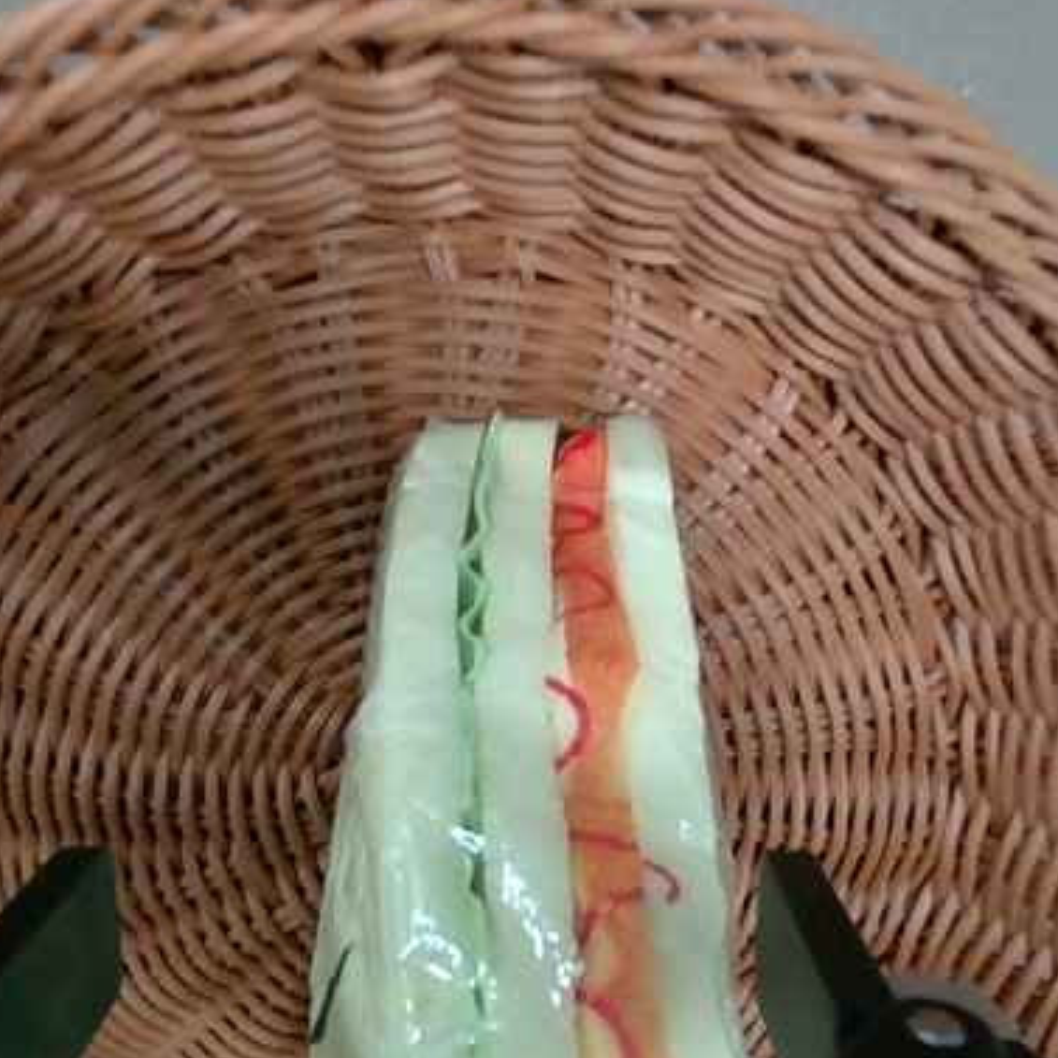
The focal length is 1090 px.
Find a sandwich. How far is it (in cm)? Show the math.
Pixel: (534, 815)
Opposite edges: (340, 797), (714, 797)
Span in pixels = 714 - 340 = 374 px
Actual span: about 5.5 cm
Depth = focal length * actual span / span in pixels = 1090 * 5.5 / 374 = 16.0 cm
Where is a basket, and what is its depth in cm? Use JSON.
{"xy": [43, 537], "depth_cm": 21.2}
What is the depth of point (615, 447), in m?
0.199
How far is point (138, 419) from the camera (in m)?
0.208
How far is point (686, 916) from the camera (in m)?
0.149
